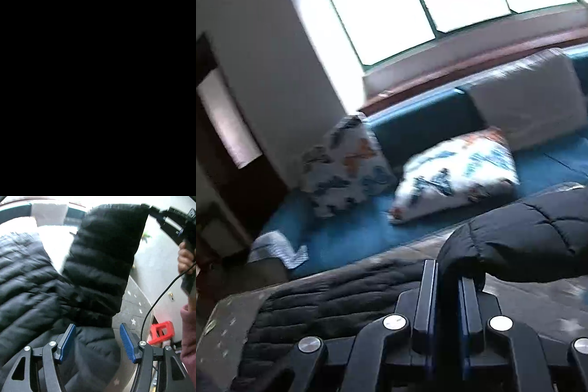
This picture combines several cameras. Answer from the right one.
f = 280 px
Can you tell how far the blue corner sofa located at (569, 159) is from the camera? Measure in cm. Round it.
97 cm
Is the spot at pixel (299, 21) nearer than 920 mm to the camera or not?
No
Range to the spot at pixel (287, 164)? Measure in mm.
1879 mm
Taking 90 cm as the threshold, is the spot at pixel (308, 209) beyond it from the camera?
Yes
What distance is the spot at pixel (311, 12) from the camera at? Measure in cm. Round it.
147 cm
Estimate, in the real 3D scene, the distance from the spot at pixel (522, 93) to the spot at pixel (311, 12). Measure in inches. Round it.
56 in
